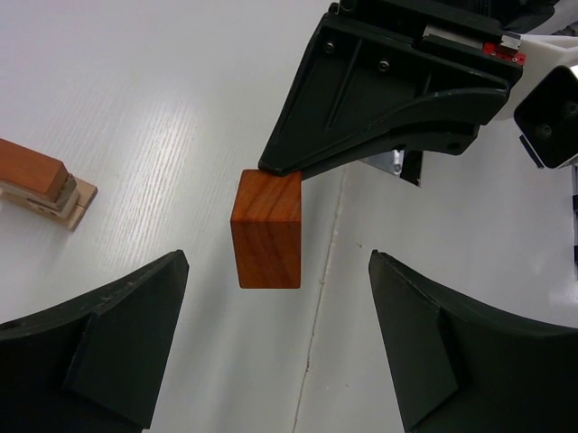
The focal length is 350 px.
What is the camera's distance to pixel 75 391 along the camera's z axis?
0.247ft

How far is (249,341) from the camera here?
0.404 metres

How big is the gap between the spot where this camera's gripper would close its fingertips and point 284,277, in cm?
1.5

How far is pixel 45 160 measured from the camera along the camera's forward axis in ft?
0.893

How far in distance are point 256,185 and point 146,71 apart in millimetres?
341

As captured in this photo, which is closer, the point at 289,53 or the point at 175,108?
the point at 175,108

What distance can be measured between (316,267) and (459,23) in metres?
0.333

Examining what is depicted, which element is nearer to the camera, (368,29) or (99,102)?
(368,29)

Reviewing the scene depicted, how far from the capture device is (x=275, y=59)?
497 mm

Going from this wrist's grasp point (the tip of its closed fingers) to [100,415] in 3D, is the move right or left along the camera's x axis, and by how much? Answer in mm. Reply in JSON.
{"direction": "left", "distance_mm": 40}

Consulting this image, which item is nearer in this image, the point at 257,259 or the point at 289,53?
the point at 257,259

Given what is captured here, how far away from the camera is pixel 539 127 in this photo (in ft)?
0.626

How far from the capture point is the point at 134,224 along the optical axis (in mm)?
382

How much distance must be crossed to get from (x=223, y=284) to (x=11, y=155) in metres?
0.230

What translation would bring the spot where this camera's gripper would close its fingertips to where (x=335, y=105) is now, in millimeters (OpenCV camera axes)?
(28, -74, 25)

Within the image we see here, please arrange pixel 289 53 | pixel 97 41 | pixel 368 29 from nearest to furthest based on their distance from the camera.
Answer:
pixel 368 29, pixel 97 41, pixel 289 53

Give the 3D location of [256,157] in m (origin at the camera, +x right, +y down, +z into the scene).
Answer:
(-0.047, -0.076, 0.454)

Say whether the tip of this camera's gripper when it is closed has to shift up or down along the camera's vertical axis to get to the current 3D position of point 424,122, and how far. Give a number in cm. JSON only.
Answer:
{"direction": "up", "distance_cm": 6.9}

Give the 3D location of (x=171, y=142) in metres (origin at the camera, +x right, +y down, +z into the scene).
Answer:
(-0.143, -0.088, 0.415)

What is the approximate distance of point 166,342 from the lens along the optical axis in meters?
0.128

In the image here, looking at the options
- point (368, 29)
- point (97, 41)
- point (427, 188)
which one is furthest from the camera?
point (427, 188)

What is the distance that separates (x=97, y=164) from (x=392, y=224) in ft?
1.259

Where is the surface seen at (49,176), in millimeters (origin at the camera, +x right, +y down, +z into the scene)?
(-188, -31, 271)

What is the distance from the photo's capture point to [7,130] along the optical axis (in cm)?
35.3

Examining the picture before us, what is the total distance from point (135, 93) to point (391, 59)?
1.108 feet

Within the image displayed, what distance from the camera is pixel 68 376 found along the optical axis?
0.239ft

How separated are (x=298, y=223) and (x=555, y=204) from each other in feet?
2.400
